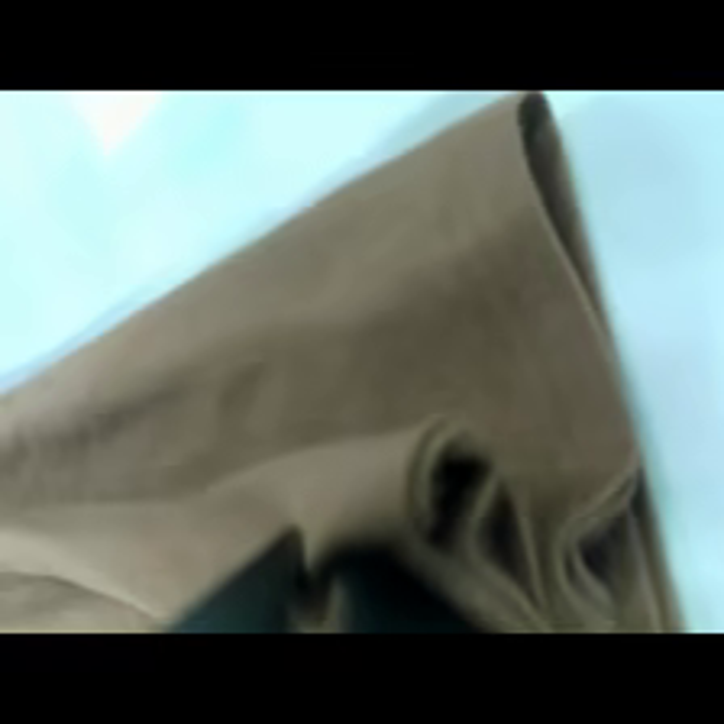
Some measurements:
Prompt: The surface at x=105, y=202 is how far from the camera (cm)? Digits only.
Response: 27.6

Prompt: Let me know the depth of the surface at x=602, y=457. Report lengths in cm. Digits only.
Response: 16.3

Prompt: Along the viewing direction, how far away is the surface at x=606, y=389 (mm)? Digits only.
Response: 160

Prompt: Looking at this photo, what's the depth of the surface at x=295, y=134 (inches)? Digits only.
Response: 8.1

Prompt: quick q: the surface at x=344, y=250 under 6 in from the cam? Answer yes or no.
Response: No

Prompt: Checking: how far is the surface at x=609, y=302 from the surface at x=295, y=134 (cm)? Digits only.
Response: 10.0

